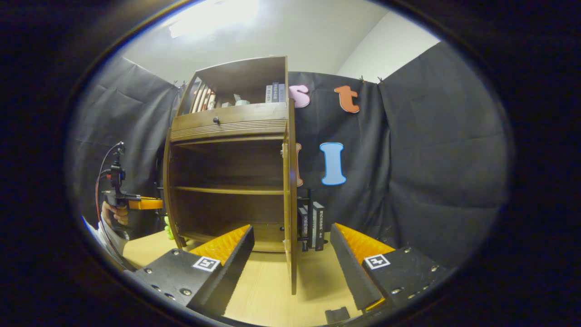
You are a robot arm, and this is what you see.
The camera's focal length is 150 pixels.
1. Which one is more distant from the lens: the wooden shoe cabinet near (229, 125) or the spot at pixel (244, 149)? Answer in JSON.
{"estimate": "spot at pixel (244, 149)"}
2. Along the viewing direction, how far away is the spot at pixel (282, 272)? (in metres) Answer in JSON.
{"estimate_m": 0.422}
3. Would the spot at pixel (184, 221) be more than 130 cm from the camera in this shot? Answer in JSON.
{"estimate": false}
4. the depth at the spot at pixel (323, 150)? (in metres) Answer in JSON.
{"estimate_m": 0.923}
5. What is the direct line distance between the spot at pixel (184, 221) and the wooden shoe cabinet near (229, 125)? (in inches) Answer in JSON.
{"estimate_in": 23.5}
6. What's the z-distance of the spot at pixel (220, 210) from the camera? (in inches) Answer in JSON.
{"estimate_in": 33.2}
